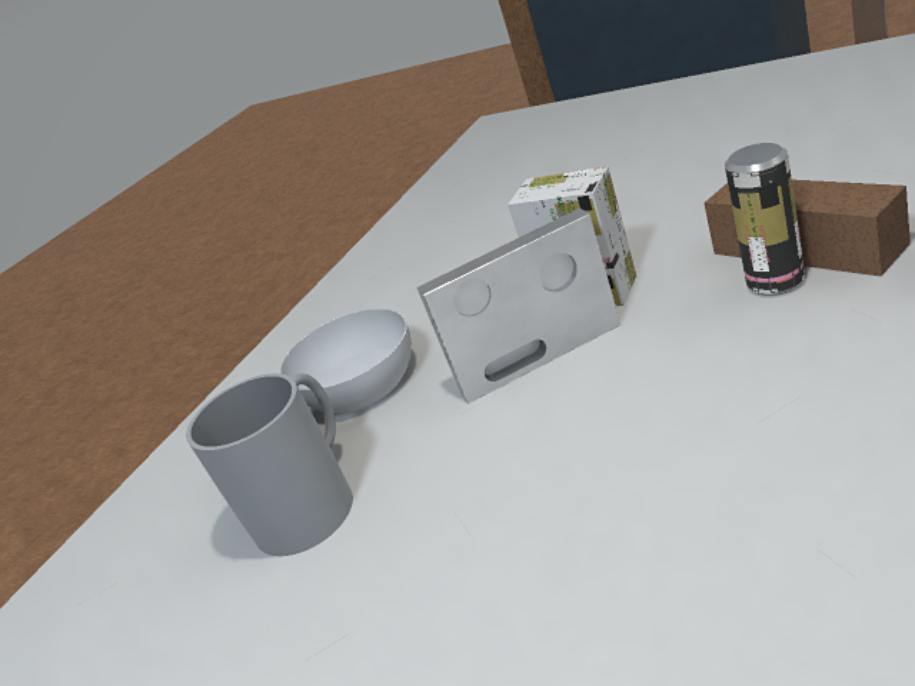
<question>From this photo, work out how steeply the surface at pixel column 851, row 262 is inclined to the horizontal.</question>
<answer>90 degrees.</answer>
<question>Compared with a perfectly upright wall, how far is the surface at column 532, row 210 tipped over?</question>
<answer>0 degrees.</answer>
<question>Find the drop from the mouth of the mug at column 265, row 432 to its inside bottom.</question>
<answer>12.0 cm.</answer>
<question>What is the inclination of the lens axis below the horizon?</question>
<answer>30 degrees.</answer>
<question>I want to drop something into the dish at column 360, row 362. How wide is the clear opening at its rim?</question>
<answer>14.2 cm.</answer>
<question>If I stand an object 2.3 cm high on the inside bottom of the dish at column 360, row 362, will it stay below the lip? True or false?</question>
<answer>True.</answer>
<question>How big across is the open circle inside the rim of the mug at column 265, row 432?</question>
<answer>8.9 cm.</answer>
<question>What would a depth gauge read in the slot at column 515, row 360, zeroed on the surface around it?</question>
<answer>1.5 cm.</answer>
